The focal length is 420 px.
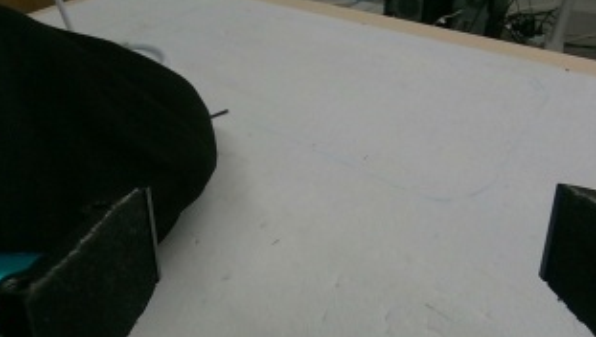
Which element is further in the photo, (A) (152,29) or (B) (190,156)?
(A) (152,29)

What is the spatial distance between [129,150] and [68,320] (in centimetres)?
14.1

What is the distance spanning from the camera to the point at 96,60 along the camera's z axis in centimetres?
20.8

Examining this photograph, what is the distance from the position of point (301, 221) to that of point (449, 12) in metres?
1.64

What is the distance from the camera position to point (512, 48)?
14.76 inches

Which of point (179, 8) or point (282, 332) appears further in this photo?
point (179, 8)

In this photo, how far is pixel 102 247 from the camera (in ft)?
0.23

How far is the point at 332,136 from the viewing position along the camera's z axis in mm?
293

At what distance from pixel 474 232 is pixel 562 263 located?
13.7 centimetres

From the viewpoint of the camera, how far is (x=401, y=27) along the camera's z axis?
43.1 centimetres

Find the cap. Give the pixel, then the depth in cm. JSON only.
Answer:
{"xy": [22, 136], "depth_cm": 17.4}

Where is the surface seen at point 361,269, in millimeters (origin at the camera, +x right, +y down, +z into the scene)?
(31, 50, 204)

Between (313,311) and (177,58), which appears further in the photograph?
(177,58)

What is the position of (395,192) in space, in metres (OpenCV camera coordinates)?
(0.057, 0.014, 0.243)

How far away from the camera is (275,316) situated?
0.19 meters

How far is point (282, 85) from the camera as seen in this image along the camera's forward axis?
35.6 centimetres

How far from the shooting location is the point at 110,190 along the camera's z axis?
186 millimetres

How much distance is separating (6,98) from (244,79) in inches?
8.45
